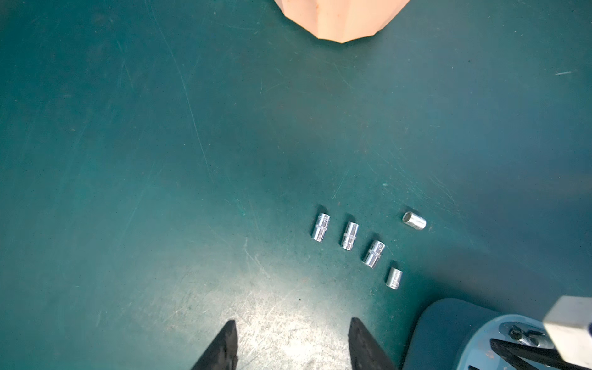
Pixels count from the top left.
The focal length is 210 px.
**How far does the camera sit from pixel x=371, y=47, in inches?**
9 in

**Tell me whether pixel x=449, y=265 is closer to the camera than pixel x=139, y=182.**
No

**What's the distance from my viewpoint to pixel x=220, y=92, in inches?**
8 in

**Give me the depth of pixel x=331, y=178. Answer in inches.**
8 in

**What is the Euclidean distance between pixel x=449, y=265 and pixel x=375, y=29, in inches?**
10 in

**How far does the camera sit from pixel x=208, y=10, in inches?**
8 in

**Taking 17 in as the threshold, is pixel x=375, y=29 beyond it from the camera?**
No

